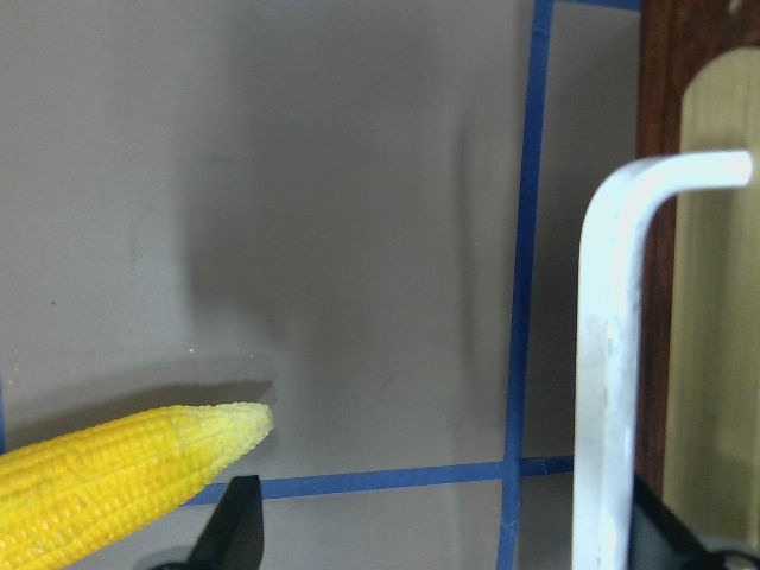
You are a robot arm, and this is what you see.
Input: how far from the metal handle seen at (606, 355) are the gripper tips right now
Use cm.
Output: 6.5 cm
